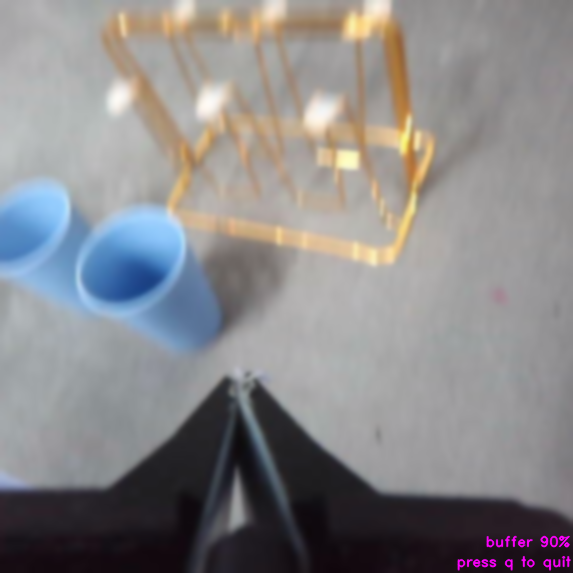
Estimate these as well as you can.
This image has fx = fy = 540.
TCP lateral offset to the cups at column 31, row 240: Left: 18.5 centimetres
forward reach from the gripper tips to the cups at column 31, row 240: 33.8 centimetres
